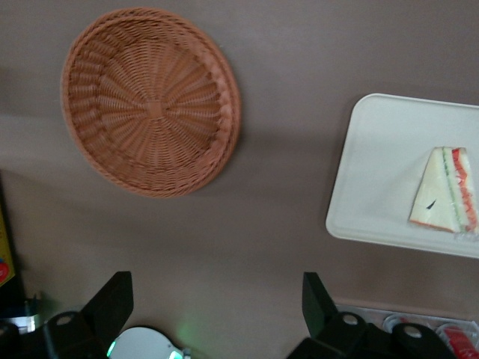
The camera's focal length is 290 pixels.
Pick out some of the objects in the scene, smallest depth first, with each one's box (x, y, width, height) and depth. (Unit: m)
- white tray: [326, 93, 153, 165]; 0.481 m
- brown wicker basket: [62, 8, 178, 189]; 0.494 m
- wrapped sandwich: [409, 147, 70, 86]; 0.505 m
- clear plastic container: [337, 305, 142, 54]; 0.572 m
- red can: [437, 324, 42, 35]; 0.574 m

